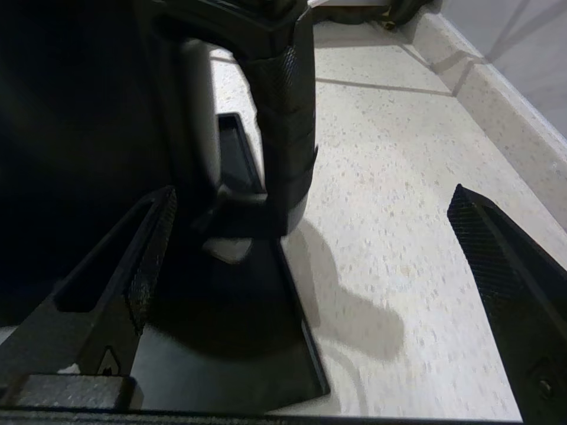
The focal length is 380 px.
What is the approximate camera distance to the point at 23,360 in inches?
2.45

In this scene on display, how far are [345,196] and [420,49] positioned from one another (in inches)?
11.71

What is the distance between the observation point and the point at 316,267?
270 mm

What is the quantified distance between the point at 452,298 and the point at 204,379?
179 mm

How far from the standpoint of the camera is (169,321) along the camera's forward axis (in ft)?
0.733

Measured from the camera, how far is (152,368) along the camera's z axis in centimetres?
20.7

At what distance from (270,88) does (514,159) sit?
1.101 feet

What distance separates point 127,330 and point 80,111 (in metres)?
0.114

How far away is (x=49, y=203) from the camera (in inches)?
7.81

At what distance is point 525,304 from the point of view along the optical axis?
0.081 m

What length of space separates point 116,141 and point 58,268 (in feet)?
0.363

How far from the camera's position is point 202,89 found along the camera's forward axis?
0.169 meters

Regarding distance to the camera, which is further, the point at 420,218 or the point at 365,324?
the point at 420,218

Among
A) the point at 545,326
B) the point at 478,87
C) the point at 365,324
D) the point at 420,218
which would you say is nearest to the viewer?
the point at 545,326

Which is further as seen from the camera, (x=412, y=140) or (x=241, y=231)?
(x=412, y=140)

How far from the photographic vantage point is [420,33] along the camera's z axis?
0.495 metres

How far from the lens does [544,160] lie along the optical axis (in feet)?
1.138

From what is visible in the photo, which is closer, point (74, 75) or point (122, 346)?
point (122, 346)

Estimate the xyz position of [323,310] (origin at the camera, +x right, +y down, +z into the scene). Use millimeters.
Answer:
(27, 65, 251)

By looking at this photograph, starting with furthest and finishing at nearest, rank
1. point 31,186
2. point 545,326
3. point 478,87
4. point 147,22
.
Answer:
point 478,87, point 31,186, point 147,22, point 545,326

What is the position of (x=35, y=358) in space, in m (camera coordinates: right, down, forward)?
(-0.041, 0.024, 0.063)

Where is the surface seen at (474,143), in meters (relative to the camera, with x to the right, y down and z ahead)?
(0.201, -0.073, 0.396)

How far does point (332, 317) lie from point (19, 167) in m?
0.194
